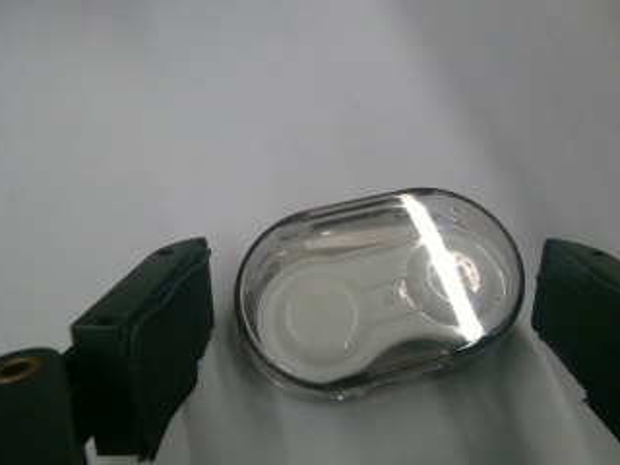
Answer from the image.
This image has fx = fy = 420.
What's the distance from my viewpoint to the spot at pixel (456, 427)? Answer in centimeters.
9.2cm from the camera.
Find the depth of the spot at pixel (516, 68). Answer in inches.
Depth: 5.8in.
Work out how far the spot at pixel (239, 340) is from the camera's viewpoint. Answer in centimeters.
Roughly 10.3cm from the viewpoint.
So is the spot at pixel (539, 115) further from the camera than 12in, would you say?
no
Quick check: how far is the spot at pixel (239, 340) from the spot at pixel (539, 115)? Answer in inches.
roughly 4.7in
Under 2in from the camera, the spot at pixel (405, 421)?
no
